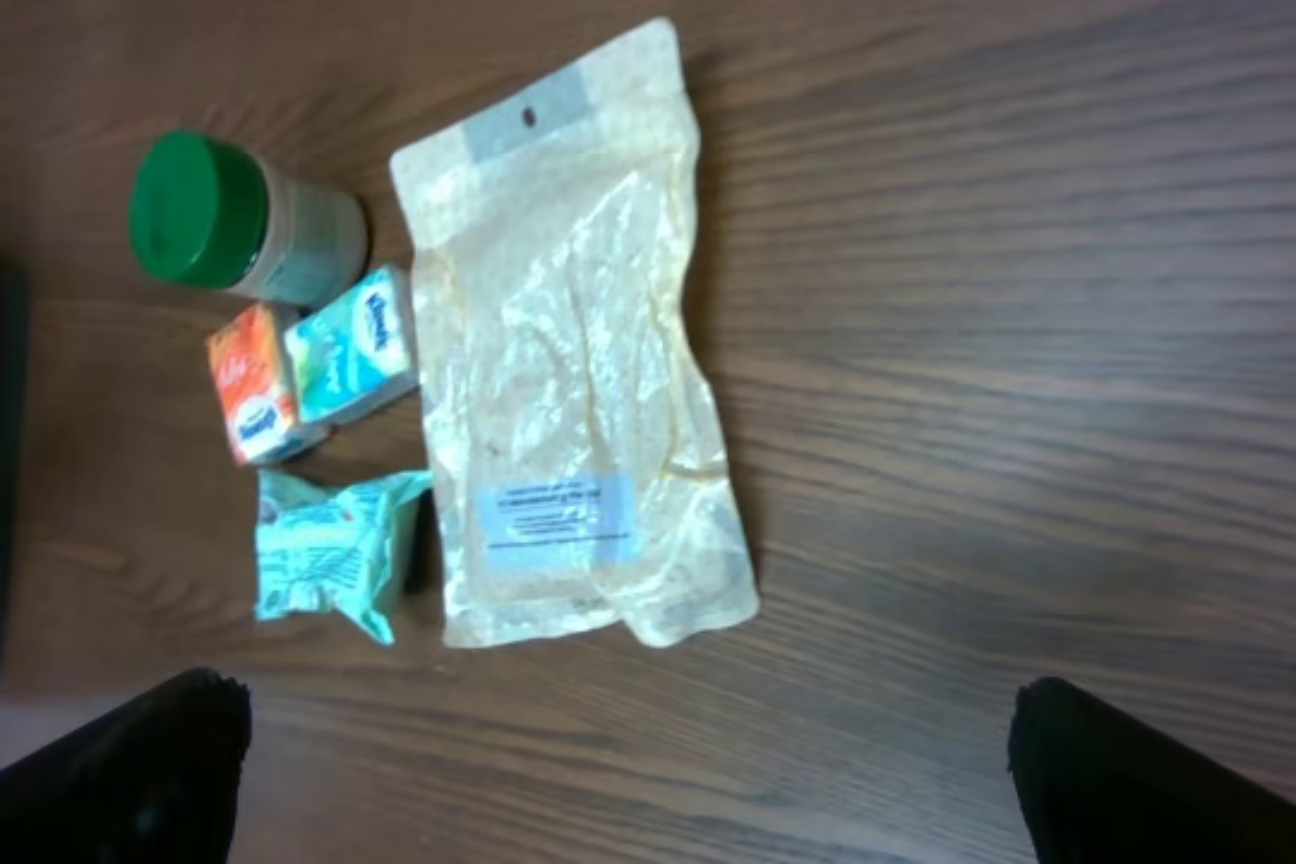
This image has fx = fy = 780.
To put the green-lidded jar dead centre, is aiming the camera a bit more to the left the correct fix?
Yes.

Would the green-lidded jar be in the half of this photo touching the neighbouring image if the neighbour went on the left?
Yes.

